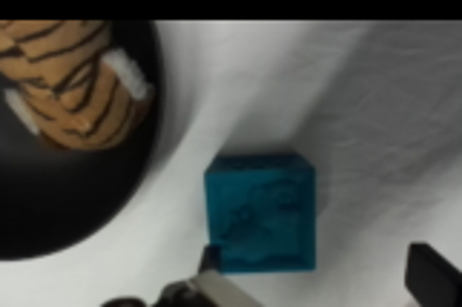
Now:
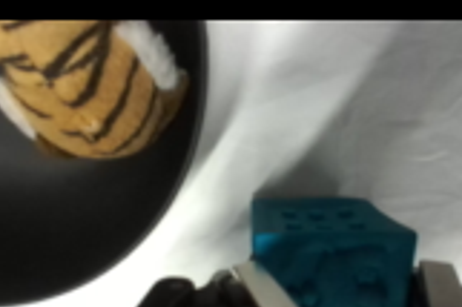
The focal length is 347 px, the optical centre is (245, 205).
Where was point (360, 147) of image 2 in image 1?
[293, 137]
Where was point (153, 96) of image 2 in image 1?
[129, 104]
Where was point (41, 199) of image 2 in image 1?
[45, 182]
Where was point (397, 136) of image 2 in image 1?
[320, 127]
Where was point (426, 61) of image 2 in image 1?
[338, 70]
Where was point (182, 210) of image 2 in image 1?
[157, 189]
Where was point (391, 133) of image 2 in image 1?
[316, 125]
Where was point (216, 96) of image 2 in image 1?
[180, 99]
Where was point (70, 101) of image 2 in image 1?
[70, 109]
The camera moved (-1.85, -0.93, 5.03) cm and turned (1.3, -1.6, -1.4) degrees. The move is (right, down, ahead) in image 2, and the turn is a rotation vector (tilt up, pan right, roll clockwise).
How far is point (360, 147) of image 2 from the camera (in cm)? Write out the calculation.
Same point in image 1: (293, 137)
Lens distortion: small
Corrected for the turn = (293, 137) rotated by (-1.3, 1.6, 1.4) degrees = (304, 146)
Shift in x = 304 - 360 = -56 px
Pixels from centre = 304 - 245 = 59 px
Depth = (focal length * move right - pixels from centre * move ahead) / shift = (347 * (-1.85) - 59 * 5.03) / (-56) = (-641.95 - 296.77) / (-56) = -938.72 / (-56) = 16.8 cm
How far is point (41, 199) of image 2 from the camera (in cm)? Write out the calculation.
Same point in image 1: (45, 182)
Lens distortion: small
Corrected for the turn = (45, 182) rotated by (-1.3, 1.6, 1.4) degrees = (58, 186)
Shift in x = 58 - 41 = 17 px
Pixels from centre = 58 - 245 = -187 px
Depth = (focal length * move right - pixels from centre * move ahead) / shift = (347 * (-1.85) - (-187) * 5.03) / 17 = (-641.95 - (-940.61)) / 17 = 298.66 / 17 = 17.6 cm
